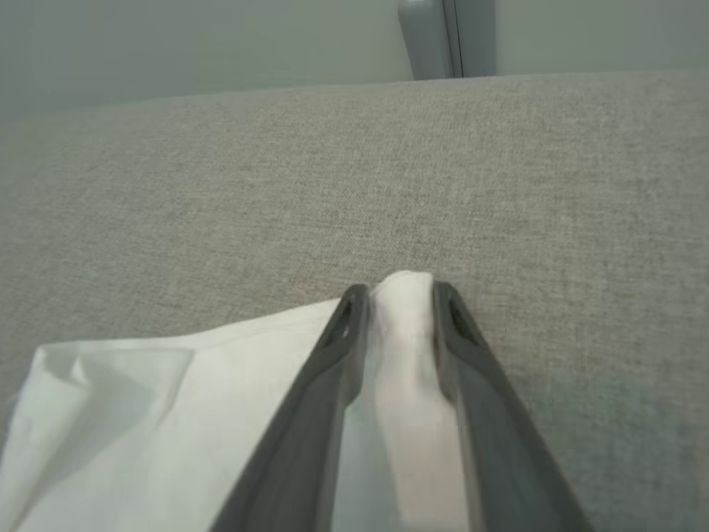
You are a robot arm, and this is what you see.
the spot at (56, 216) camera range = 6.7 inches
measured distance the spot at (180, 298) to the spot at (126, 284) = 1.0 inches
distance camera to the spot at (7, 368) = 5.4 inches
lens-to-spot at (180, 298) distance = 5.0 inches
camera range to the spot at (678, 510) = 2.5 inches
